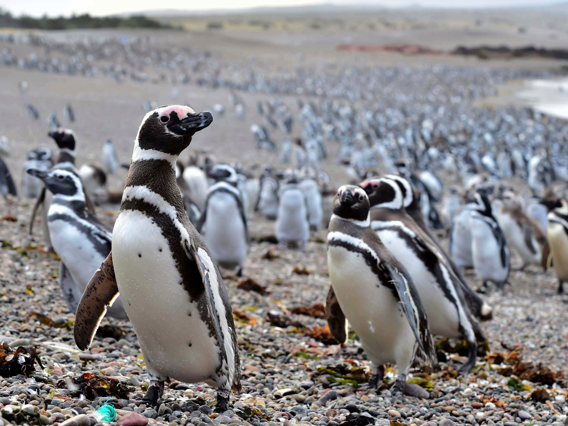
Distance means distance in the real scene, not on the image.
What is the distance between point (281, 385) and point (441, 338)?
87.1 inches

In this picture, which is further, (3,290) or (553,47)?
(553,47)

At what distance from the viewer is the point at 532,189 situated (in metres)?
18.1

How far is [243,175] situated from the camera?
39.4 ft

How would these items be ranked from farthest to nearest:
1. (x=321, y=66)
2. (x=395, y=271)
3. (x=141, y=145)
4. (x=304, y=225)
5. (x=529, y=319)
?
(x=321, y=66) > (x=304, y=225) > (x=529, y=319) > (x=395, y=271) > (x=141, y=145)

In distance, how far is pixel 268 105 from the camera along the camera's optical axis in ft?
95.1

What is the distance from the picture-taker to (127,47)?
5089 cm

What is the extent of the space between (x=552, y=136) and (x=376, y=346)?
78.9 ft

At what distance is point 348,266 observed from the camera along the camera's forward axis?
3790 millimetres

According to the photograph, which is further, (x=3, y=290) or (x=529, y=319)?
(x=529, y=319)

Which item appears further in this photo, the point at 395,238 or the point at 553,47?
the point at 553,47

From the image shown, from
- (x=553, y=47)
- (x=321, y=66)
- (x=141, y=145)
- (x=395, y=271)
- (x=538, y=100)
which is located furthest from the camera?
(x=553, y=47)

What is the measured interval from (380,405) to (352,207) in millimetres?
1183

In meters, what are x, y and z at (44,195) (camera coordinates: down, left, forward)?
(-0.17, 2.37, 6.18)

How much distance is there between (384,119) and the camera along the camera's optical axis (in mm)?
29295

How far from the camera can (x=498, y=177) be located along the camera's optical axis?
702 inches

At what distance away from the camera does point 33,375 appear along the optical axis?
9.76 feet

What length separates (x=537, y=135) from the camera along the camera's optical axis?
2531cm

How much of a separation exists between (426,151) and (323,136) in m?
5.38

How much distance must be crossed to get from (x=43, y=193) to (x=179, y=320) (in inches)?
150

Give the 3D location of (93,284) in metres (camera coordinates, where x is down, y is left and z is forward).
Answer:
(0.36, 0.95, 3.12)

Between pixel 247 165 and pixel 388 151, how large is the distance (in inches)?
258

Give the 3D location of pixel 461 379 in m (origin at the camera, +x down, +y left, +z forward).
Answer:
(1.16, -1.24, 4.36)
